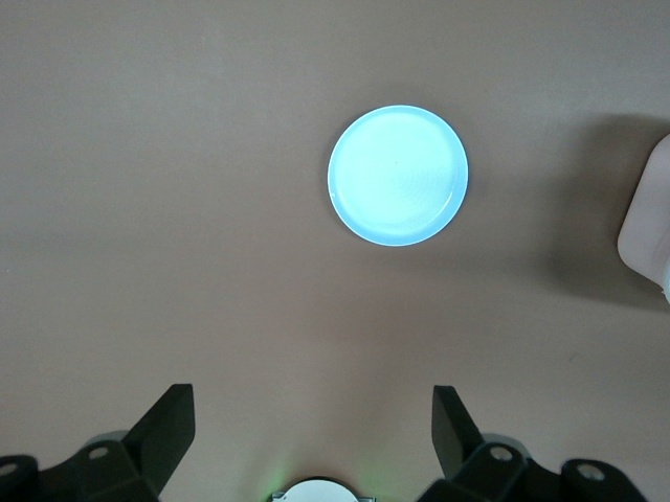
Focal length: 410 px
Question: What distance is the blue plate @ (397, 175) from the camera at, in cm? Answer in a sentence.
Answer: From the viewpoint of this photo, the blue plate @ (397, 175) is 54.9 cm away.

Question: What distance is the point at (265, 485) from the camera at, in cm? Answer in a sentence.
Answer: From the viewpoint of this photo, the point at (265, 485) is 72.1 cm away.

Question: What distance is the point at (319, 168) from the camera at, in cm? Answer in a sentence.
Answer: From the viewpoint of this photo, the point at (319, 168) is 55.6 cm away.

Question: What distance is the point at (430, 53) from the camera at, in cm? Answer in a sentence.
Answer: From the viewpoint of this photo, the point at (430, 53) is 50.9 cm away.

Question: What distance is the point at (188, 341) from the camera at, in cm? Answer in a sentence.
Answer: From the viewpoint of this photo, the point at (188, 341) is 64.4 cm away.

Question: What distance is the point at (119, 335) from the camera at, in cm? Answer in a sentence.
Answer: From the viewpoint of this photo, the point at (119, 335) is 64.6 cm away.

